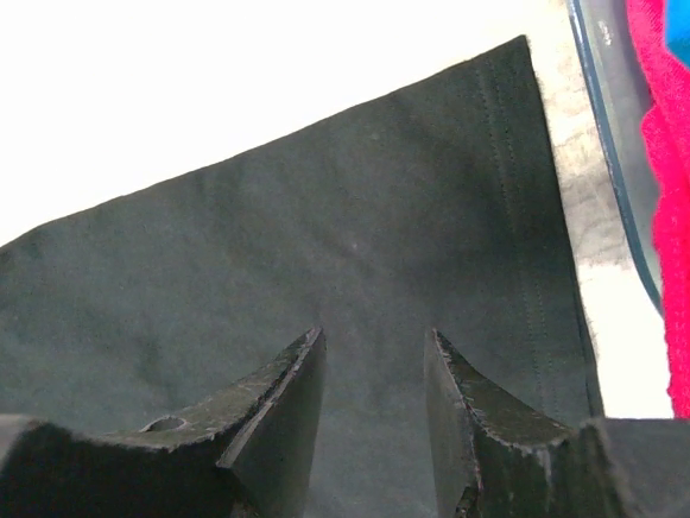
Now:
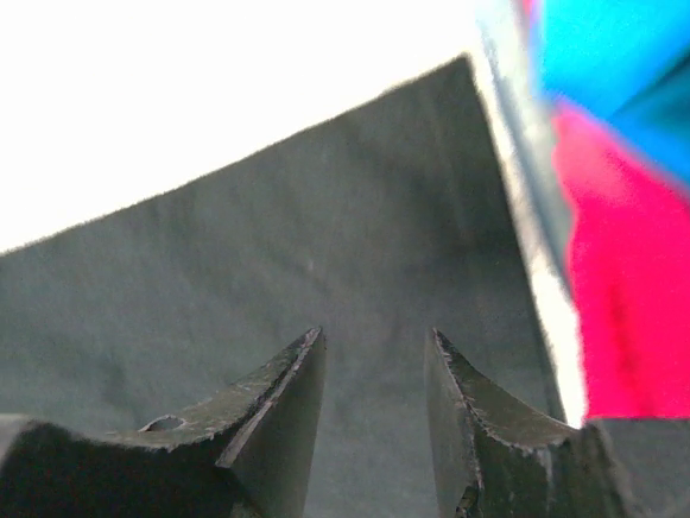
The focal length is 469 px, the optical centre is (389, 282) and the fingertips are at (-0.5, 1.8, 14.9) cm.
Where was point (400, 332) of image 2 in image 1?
[441, 316]
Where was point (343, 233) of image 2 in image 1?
[390, 214]
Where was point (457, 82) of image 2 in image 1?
[515, 63]
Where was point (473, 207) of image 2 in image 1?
[523, 191]
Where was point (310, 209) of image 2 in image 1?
[357, 188]
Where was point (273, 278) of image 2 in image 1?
[316, 258]
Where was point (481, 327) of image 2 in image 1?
[524, 313]
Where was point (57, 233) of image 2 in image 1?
[100, 205]
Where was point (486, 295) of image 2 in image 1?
[530, 280]
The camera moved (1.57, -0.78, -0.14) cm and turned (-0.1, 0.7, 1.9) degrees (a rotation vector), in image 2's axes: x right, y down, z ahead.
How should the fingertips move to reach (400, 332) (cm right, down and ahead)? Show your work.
In image 1: (441, 316)
Lens distortion: small
Corrected for the turn = (441, 316) rotated by (0.1, -0.7, -1.9) degrees = (436, 313)
Parallax in x = 436 − 400 = 36 px
Pixels from centre = 436 − 389 = 47 px
Depth = (focal length × move right − pixels from centre × move ahead) / parallax = (469 × 1.57 − 47 × (-0.14)) / 36 = (736.33 − (-6.58)) / 36 = 742.91 / 36 = 20.6 cm
Right of the camera = (x − centre x) × depth / focal length = (400 − 389) × 20.6 / 469 = 0.5 cm
Down from the camera = (y − centre y) × depth / focal length = (332 − 282) × 20.6 / 469 = 2.2 cm
From the fingertips = (right, down, depth) − fingertips = (0.5, 2.2, 20.6) − (-0.5, 1.8, 14.9) = (1.0, 0.4, 5.7) cm
Between the fingers? no
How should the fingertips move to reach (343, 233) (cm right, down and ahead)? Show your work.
In image 1: (390, 214)
Lens distortion: small
Corrected for the turn = (390, 214) rotated by (0.1, -0.7, -1.9) degrees = (382, 213)
Parallax in x = 382 − 343 = 39 px
Pixels from centre = 382 − 389 = -7 px
Depth = (focal length × move right − pixels from centre × move ahead) / parallax = (469 × 1.57 − (-7) × (-0.14)) / 39 = (736.33 − 0.98) / 39 = 735.35 / 39 = 18.9 cm
Right of the camera = (x − centre x) × depth / focal length = (343 − 389) × 18.9 / 469 = -1.9 cm
Down from the camera = (y − centre y) × depth / focal length = (233 − 282) × 18.9 / 469 = -2.0 cm
From the fingertips = (right, down, depth) − fingertips = (-1.9, -2.0, 18.9) − (-0.5, 1.8, 14.9) = (-1.4, -3.8, 4.0) cm
Between the fingers? no
